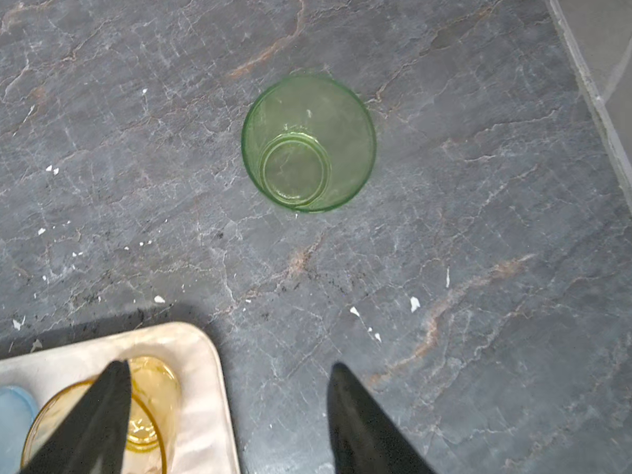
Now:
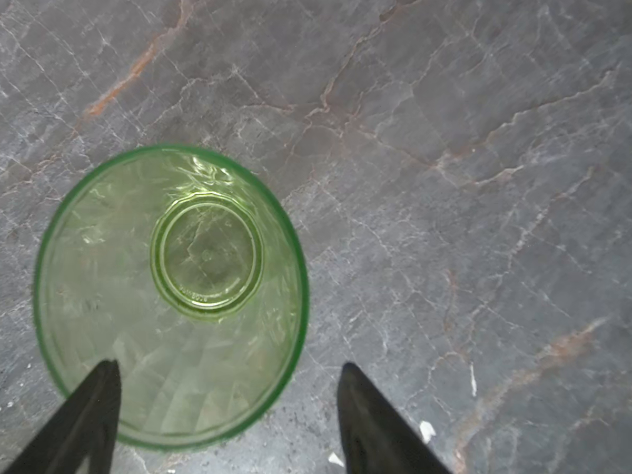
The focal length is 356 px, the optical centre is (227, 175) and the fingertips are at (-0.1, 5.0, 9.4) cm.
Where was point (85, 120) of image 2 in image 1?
[226, 79]
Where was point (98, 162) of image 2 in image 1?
[230, 105]
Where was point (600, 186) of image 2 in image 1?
[540, 176]
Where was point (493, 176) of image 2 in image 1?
[476, 158]
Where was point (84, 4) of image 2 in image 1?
[236, 11]
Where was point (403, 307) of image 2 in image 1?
[410, 226]
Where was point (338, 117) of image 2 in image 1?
[386, 106]
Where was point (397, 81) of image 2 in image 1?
[425, 92]
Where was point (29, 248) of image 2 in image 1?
[178, 149]
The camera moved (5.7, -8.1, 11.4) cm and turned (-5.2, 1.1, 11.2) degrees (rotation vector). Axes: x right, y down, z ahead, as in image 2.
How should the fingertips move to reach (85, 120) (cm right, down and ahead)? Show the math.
Same point in image 1: (226, 79)
Lens distortion: small
Corrected for the turn = (226, 79) rotated by (5.2, -1.1, -11.2) degrees = (197, 46)
Parallax in x = 197 - 85 = 112 px
Pixels from centre = 197 - 227 = -30 px
Depth = (focal length × move right - pixels from centre × move ahead) / parallax = (356 × 5.7 - (-30) × 11.4) / 112 = (2029.2 - (-342)) / 112 = 2371.2 / 112 = 21.2 cm
Right of the camera ≈ -8.5 cm
Down from the camera ≈ -3.1 cm
Offset = (right, down, depth) - fingertips = (-8.5, -3.1, 21.2) - (-0.1, 5.0, 9.4) = (-8.4, -8.1, 11.8) cm
Between the fingers? no
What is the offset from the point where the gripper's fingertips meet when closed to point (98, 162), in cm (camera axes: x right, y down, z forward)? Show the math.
Same point in image 1: (230, 105)
Lens distortion: small
Corrected for the turn = (230, 105) rotated by (5.2, -1.1, -11.2) degrees = (206, 72)
Parallax in x = 206 - 98 = 108 px
Pixels from centre = 206 - 227 = -21 px
Depth = (focal length × move right - pixels from centre × move ahead) / parallax = (356 × 5.7 - (-21) × 11.4) / 108 = (2029.2 - (-239.4)) / 108 = 2268.6 / 108 = 21.0 cm
Right of the camera = (x - centre x) × depth / focal length = (98 - 227) × 21.0 / 356 = -7.6 cm
Down from the camera = (y - centre y) × depth / focal length = (162 - 175) × 21.0 / 356 = -0.8 cm
Offset = (right, down, depth) - fingertips = (-7.6, -0.8, 21.0) - (-0.1, 5.0, 9.4) = (-7.5, -5.8, 11.6) cm
Between the fingers? no
